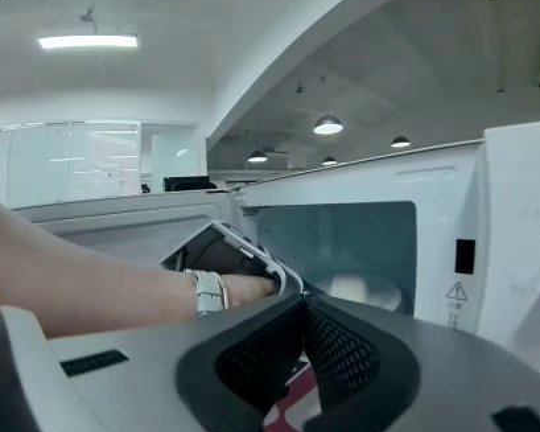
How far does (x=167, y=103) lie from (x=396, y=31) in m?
3.764

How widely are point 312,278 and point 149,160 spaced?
353.1 centimetres

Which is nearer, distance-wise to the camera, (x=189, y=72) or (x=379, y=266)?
(x=379, y=266)

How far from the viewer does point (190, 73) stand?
119.24 inches

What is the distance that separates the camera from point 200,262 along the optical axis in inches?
7.45

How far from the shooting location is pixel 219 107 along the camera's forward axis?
9.207 ft

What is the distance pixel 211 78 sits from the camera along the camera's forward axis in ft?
10.542

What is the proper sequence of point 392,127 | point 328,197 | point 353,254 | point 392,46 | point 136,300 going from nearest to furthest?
point 136,300, point 328,197, point 353,254, point 392,46, point 392,127

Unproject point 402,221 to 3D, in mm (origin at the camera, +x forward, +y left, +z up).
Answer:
(345, -264, -14)

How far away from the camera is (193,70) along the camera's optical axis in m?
3.037

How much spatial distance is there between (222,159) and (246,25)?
4.008m

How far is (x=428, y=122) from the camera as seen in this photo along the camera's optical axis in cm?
399.8

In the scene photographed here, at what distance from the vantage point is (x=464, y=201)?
0.083m

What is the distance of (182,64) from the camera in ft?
9.598

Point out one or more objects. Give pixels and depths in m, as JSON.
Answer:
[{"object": "warning triangle", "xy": [456, 291], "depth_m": 0.091}]

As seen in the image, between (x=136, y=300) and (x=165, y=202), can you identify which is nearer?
(x=136, y=300)

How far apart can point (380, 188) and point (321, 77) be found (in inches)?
159.42

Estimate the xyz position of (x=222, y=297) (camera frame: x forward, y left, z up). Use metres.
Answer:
(0.139, 0.035, -0.058)
